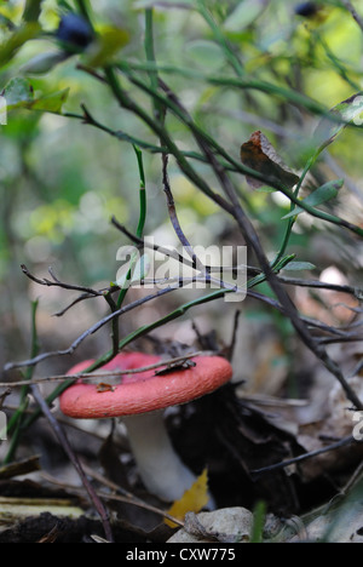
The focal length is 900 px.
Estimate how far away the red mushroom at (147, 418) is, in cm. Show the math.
Edge pixels: (69, 387), (220, 387)
True size ≈ 5.5 cm
Size in pixels = 220 - 69 = 151 px
Depth = focal length × true size / size in pixels = 900 × 5.5 / 151 = 32.8 cm
